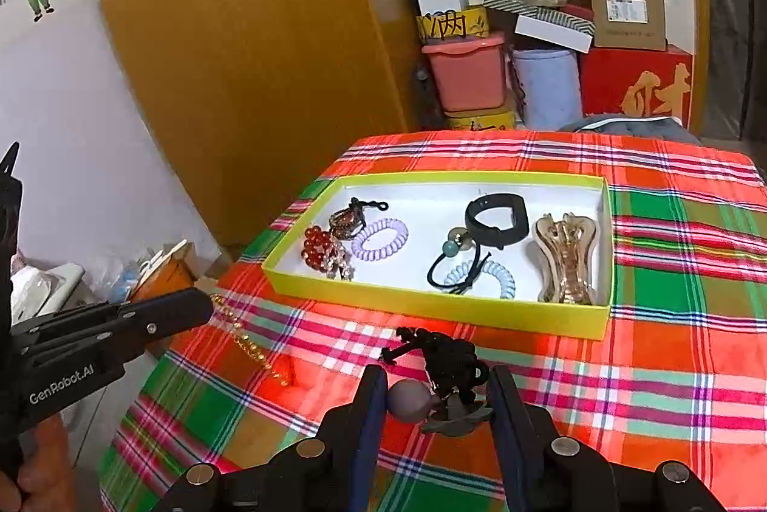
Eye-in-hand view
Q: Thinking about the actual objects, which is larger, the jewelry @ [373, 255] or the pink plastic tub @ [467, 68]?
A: the pink plastic tub
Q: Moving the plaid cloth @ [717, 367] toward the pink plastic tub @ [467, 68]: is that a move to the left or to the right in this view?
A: left
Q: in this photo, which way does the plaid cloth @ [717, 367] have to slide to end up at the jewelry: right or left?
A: left
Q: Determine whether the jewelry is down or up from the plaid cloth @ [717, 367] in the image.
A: up
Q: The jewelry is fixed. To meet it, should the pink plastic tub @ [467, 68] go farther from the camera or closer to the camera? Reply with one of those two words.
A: closer
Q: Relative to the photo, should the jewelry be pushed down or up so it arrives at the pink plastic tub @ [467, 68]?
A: up
